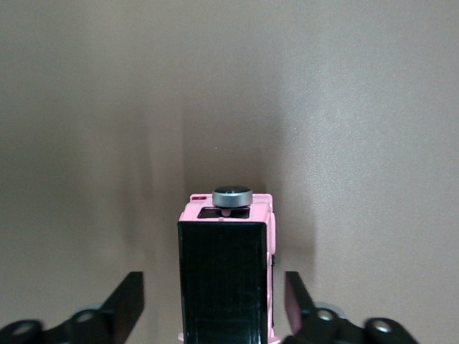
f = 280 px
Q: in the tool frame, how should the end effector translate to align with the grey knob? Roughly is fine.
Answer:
Right: 0.01 m, up: 0.05 m
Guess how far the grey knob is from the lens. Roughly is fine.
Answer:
About 0.14 m
